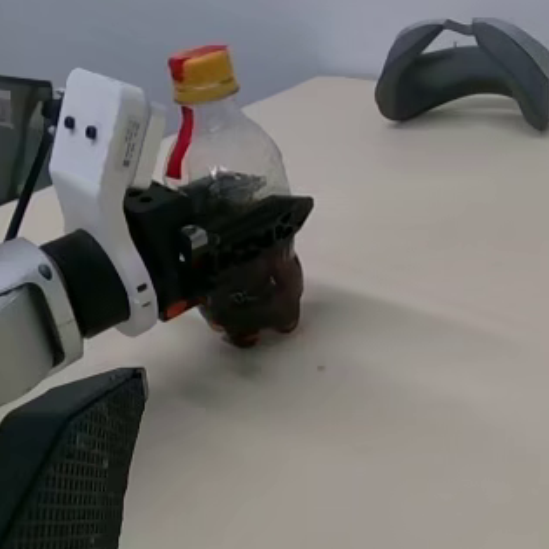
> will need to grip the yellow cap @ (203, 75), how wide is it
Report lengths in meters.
0.03 meters
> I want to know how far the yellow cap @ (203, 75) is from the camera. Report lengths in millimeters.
325 millimeters
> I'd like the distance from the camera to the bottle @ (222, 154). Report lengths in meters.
0.34 meters
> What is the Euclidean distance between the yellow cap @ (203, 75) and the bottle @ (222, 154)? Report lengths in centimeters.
4 centimeters
